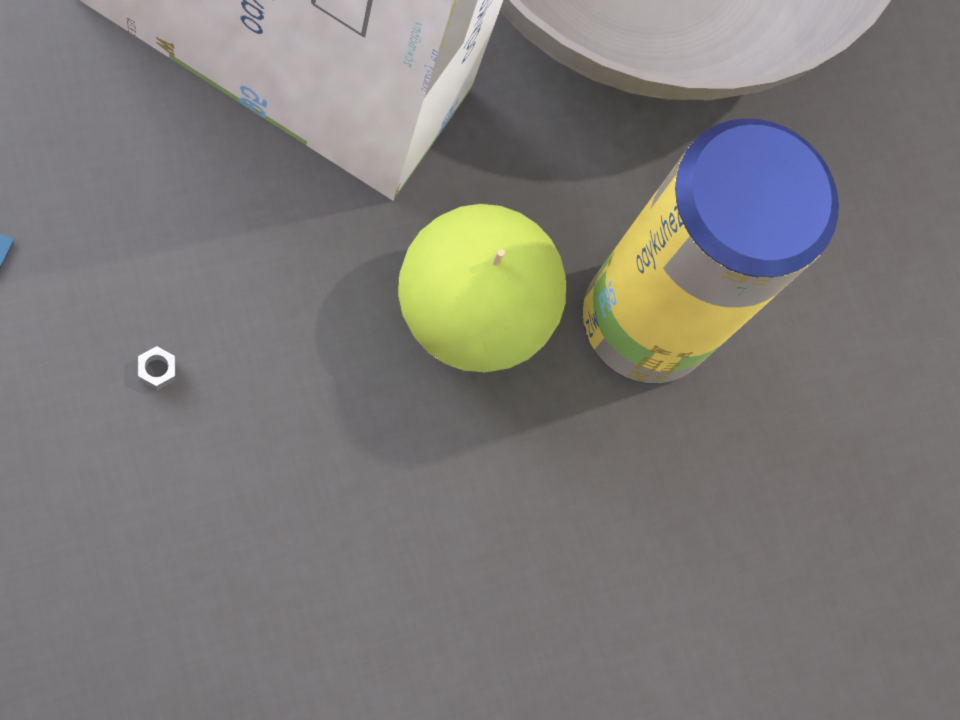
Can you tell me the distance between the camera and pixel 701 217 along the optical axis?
469 mm

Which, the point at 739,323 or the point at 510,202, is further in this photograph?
the point at 510,202

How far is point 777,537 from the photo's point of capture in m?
0.59

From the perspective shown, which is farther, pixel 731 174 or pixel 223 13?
pixel 223 13

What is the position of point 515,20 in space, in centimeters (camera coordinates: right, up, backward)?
(1.3, 12.6, -56.9)

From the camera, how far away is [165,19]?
570 millimetres

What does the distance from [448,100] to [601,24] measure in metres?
0.09

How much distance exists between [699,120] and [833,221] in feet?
0.53

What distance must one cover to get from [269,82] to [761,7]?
8.37 inches

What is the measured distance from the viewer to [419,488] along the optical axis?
22.39 inches

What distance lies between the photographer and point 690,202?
0.47 metres

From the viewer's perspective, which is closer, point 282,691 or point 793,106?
point 282,691

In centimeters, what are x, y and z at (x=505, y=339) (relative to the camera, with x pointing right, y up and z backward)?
(0.9, 0.7, -54.2)

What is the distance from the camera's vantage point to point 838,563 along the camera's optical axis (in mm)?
588

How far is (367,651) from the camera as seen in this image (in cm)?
54.9

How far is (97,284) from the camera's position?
0.57 m

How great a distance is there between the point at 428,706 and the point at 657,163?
234 mm
